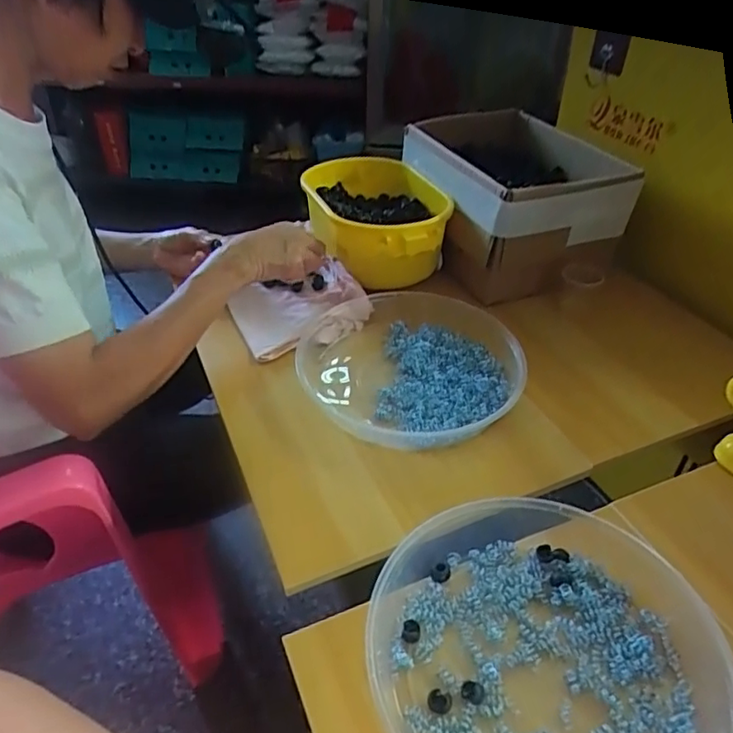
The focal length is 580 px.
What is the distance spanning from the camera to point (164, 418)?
755 millimetres

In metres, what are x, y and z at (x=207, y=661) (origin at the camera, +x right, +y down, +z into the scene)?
(-0.241, 0.447, 0.884)

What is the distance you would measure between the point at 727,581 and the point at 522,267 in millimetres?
389

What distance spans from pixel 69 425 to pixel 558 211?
0.563 metres

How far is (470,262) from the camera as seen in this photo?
0.726 m

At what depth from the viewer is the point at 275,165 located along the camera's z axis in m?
1.835

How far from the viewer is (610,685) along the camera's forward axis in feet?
1.264

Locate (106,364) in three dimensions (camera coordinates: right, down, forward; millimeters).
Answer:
(-240, -2, 540)

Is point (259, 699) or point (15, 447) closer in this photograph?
point (15, 447)

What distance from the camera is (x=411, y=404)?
1.921 ft

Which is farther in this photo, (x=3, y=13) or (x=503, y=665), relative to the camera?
(x=3, y=13)

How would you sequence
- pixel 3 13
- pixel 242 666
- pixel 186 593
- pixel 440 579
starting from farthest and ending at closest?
1. pixel 242 666
2. pixel 186 593
3. pixel 3 13
4. pixel 440 579

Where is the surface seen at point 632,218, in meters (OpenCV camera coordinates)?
(0.339, -0.189, 0.743)

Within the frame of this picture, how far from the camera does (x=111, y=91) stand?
1.691 metres

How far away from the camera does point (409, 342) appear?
65.1 centimetres

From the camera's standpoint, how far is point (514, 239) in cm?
68.2

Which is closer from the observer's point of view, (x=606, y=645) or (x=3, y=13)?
(x=606, y=645)

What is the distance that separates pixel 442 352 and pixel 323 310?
149 millimetres

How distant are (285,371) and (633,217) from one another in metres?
0.483

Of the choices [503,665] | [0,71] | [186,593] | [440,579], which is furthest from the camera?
[186,593]

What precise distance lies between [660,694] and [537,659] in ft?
0.256

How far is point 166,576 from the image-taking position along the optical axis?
0.777m

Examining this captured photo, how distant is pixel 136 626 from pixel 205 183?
1.341m
